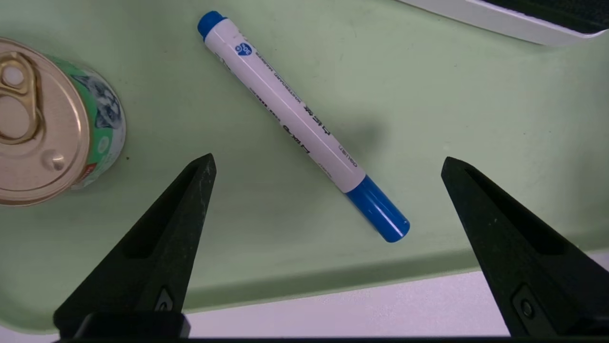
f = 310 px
[request] Given the tin can @ (43, 124) and the spot at pixel (507, 255), return the one closer to the camera.
A) the tin can @ (43, 124)
B) the spot at pixel (507, 255)
[reply] B)
[request] What's the camera's distance to the marker @ (285, 105)?
A) 0.145 meters
B) 0.244 meters
[reply] A)
[request] Taking the spot at pixel (78, 129) as the reference, how far behind it is the spot at pixel (466, 262) in depth?
A) 0.058 meters
B) 0.081 meters
C) 0.029 meters
D) 0.041 meters
[reply] A)
[request] So how far away from us is the spot at pixel (329, 75) in this picture?
A) 0.349 meters
B) 0.159 meters
[reply] B)
[request] Is the spot at pixel (353, 188) nearer than 0.088 meters to the camera or not?
A) No
B) Yes
[reply] A)
[request] How far into the scene is the spot at pixel (284, 230), counting from the camera?
A) 0.344 meters
B) 0.173 meters
[reply] B)
[request] Quick sanity check: the spot at pixel (157, 159) more than 0.32 meters out from the camera?
A) No
B) Yes
[reply] A)
